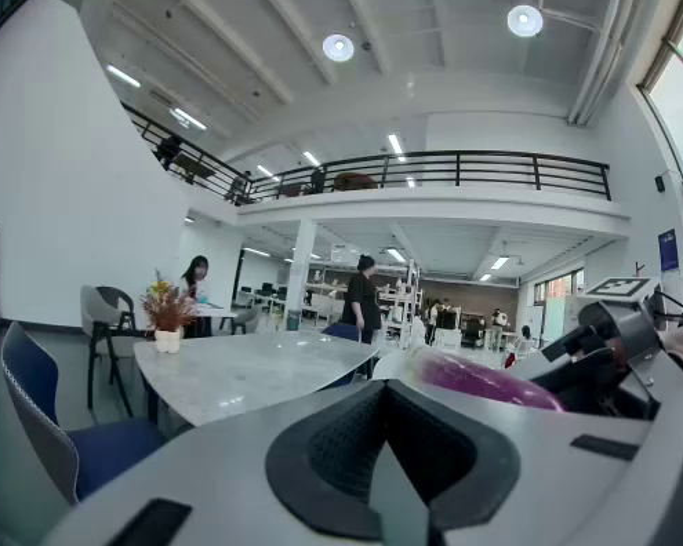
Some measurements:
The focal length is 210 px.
Query: Estimate the camera's range to the surface at (522, 247). Use cm.
Result: 360 centimetres.
Query: Which has the larger distance to the camera, the surface at (225, 126) or the surface at (326, 310)?
Result: The surface at (225, 126).
Query: Estimate the distance that separates the surface at (198, 283) and the surface at (251, 367). Use cm.
Result: 219 centimetres.
Query: From the viewpoint of this shot, is the surface at (236, 246) under 400 centimetres away? Reply YES or NO.
Result: NO.
Query: what is distance of the surface at (198, 283) to the camera
Use cm.
Result: 239 centimetres.
Query: What depth would a depth sensor at the camera report for the surface at (251, 367) (cm)?
Result: 74 centimetres.
Query: The surface at (266, 385) — depth (cm)?
Result: 61 centimetres.
Query: If you measured straight from the surface at (266, 385) to the surface at (225, 126) with a ruler, what would you get (cm)?
Result: 850 centimetres.
